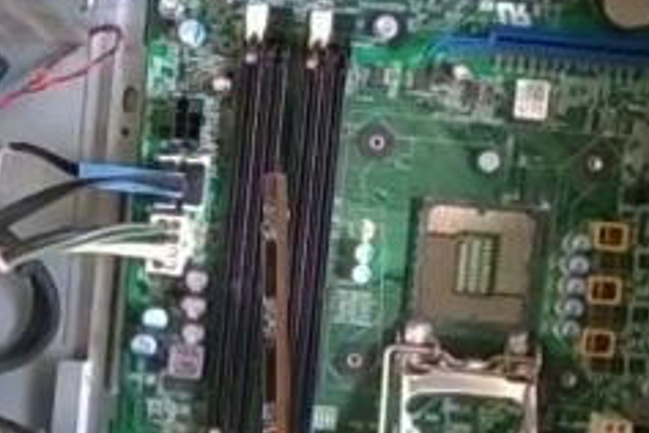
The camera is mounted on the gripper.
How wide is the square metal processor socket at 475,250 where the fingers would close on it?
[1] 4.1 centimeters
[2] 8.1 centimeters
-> 1
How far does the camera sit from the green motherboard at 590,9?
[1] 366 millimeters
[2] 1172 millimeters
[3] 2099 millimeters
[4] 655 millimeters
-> 1
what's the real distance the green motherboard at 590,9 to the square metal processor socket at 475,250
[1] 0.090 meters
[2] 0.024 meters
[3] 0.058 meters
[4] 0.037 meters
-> 1
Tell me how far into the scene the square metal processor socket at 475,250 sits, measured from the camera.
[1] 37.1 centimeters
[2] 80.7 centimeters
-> 1
